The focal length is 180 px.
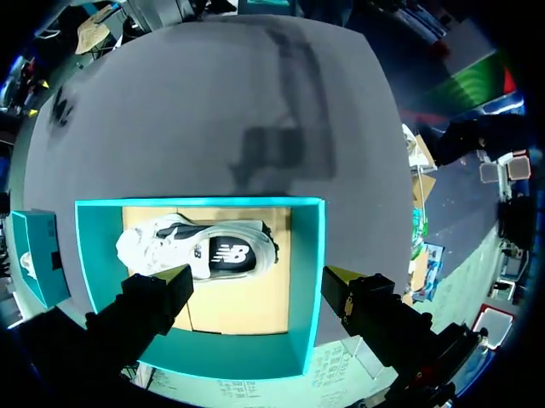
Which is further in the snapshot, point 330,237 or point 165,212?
point 330,237

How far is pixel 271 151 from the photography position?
1.086ft

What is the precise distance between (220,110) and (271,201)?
0.251m

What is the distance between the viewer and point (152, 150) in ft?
1.019

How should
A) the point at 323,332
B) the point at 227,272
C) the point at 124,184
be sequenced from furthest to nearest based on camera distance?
the point at 323,332 > the point at 124,184 > the point at 227,272

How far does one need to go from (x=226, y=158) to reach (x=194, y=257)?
0.619 feet

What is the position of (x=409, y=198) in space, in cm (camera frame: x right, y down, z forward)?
(37.5, -1.3, 36.1)

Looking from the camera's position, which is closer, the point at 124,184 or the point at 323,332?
the point at 124,184

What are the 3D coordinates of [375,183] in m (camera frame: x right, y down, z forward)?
(0.245, -0.046, 0.350)

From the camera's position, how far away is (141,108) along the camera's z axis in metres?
0.307

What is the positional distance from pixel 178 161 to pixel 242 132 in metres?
0.137

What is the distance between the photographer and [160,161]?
0.312 meters

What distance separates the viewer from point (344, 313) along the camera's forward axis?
76 mm

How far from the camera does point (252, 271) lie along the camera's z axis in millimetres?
248

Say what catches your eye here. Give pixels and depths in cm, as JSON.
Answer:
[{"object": "teal shoebox", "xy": [306, 281], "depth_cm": 23.0}, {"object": "white shoe", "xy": [200, 250], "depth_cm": 22.4}]

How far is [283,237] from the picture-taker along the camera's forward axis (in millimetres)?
329

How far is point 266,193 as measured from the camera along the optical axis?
329mm

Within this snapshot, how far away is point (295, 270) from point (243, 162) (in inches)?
8.44
